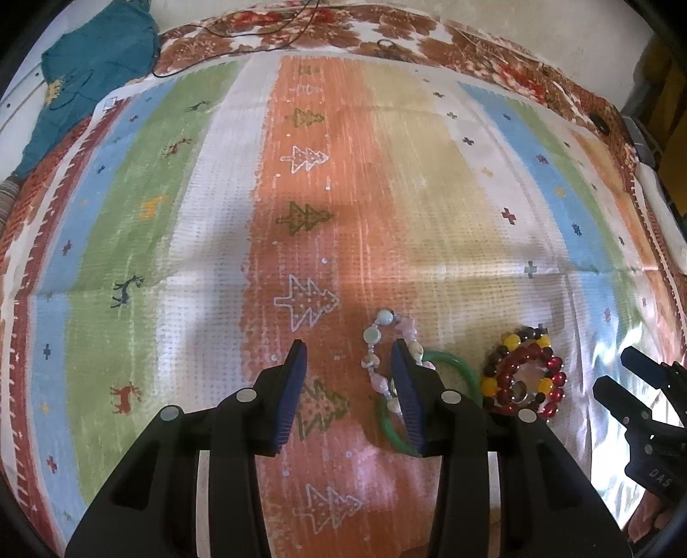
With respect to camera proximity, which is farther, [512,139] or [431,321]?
[512,139]

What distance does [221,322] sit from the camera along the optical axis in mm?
156

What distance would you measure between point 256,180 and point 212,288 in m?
0.100

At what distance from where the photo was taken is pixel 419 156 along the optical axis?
9.33 inches

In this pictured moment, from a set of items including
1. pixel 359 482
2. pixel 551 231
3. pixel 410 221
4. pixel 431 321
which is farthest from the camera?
pixel 551 231

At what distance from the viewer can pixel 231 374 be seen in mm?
145

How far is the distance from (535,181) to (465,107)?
0.156 metres

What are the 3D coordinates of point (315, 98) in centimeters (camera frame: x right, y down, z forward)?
(-4.0, -22.3, 26.0)

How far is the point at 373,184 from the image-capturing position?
215mm

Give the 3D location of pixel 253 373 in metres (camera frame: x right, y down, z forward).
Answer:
(-0.058, 0.055, 0.147)

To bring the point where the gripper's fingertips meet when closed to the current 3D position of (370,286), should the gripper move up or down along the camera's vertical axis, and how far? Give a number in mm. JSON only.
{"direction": "up", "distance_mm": 32}

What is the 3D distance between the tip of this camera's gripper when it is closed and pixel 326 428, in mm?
55

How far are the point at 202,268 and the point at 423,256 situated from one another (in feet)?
0.534

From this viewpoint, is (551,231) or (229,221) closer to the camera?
(229,221)

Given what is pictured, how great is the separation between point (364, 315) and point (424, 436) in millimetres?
111

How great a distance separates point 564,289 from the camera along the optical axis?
19.7cm

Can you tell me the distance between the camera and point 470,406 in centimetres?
7.0

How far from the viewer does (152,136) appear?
0.717 ft

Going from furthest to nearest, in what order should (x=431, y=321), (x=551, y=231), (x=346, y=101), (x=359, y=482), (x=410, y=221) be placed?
(x=346, y=101), (x=551, y=231), (x=410, y=221), (x=431, y=321), (x=359, y=482)

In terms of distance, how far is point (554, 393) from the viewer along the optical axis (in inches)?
5.91

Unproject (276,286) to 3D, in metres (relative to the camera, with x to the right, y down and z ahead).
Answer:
(-0.048, 0.003, 0.171)

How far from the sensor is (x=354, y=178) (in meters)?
0.216

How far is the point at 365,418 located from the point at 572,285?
24.2 centimetres

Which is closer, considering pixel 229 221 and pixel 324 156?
pixel 229 221

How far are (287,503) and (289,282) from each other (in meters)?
0.146

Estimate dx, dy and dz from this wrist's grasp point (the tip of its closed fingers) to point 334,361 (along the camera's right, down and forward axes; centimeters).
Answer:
(-0.8, 1.4, 2.9)

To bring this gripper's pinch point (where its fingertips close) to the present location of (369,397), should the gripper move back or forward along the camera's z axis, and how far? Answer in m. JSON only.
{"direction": "forward", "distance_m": 0.023}
